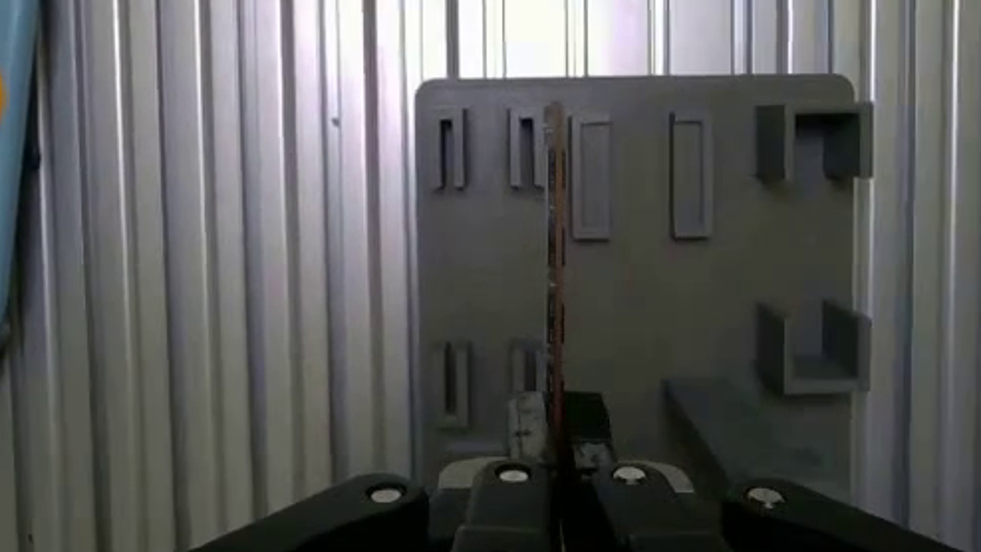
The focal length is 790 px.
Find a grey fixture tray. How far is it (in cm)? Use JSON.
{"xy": [709, 253], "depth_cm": 37.1}
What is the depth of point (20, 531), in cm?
38.9
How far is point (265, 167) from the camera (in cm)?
37.7
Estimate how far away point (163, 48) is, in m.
0.378
